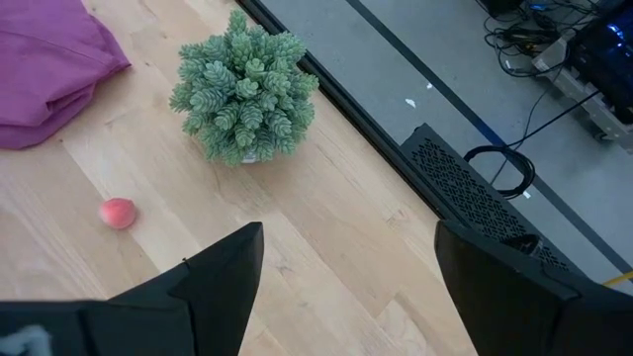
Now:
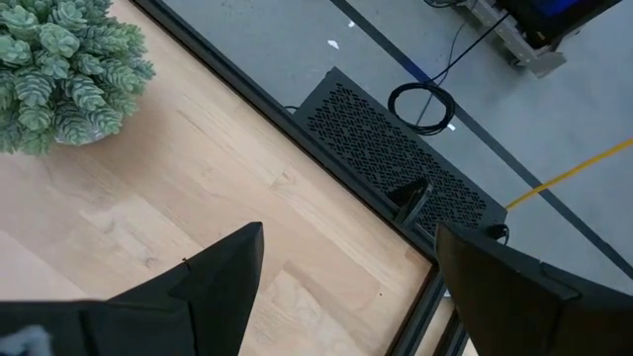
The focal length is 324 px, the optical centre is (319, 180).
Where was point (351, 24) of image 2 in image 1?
[429, 85]
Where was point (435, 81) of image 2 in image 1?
[511, 146]
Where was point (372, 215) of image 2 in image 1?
hidden
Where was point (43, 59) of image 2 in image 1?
[262, 95]
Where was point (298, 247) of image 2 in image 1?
[408, 280]
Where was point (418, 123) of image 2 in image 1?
[492, 186]
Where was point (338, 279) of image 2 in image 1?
[444, 318]
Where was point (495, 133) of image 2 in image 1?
[575, 206]
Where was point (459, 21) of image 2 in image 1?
[539, 91]
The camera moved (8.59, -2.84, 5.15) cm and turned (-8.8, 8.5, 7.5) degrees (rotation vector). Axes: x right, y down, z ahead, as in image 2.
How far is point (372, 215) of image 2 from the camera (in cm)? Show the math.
In image 1: hidden, so can't triangulate
Depth by eye ≈ 41.9 cm
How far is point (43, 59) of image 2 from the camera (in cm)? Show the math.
In image 1: (262, 95)
Lens distortion: small
Without the rotation = (262, 95) rotated by (8.8, -8.5, -7.5) degrees = (191, 47)
Disparity in x = 191 - 43 = 148 px
Pixels from centre = 191 - 319 = -128 px
Depth = (focal length · move right - pixels from centre · move ahead) / disparity = (324 · 8.59 - (-128) · 5.15) / 148 = (2783.16 - (-659.2)) / 148 = 3442.36 / 148 = 23.3 cm
